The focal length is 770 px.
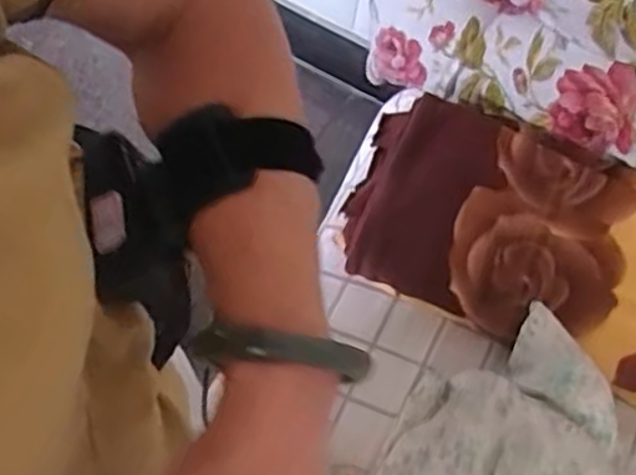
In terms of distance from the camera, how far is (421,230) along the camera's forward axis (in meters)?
0.93

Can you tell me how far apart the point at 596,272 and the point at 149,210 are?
0.72 meters

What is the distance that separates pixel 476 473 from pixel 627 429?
0.827ft

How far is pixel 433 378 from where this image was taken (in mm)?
899

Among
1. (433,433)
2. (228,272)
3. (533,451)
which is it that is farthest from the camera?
(433,433)

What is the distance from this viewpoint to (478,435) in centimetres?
82.8

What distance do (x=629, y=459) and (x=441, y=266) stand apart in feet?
1.00

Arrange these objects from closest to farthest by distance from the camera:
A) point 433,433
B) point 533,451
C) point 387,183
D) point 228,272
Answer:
1. point 228,272
2. point 533,451
3. point 433,433
4. point 387,183

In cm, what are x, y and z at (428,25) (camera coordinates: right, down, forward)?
(14.4, -27.6, 100.9)

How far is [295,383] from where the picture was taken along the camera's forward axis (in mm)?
266

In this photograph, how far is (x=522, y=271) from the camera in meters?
0.90

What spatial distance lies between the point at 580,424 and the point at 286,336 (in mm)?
643

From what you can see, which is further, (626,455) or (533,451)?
(626,455)

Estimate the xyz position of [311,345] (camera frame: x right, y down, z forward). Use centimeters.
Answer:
(-0.2, 3.7, 26.9)

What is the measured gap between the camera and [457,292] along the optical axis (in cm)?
90.2

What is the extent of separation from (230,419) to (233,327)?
1.30 inches

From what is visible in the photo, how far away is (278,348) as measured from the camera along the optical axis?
0.881 feet

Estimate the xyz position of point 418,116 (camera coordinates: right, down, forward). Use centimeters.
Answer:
(13.0, -15.6, 99.8)

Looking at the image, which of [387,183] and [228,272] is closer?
[228,272]

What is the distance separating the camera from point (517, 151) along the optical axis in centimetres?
97.3

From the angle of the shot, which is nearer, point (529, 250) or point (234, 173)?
point (234, 173)

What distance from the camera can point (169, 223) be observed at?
308 millimetres

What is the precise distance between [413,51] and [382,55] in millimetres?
61
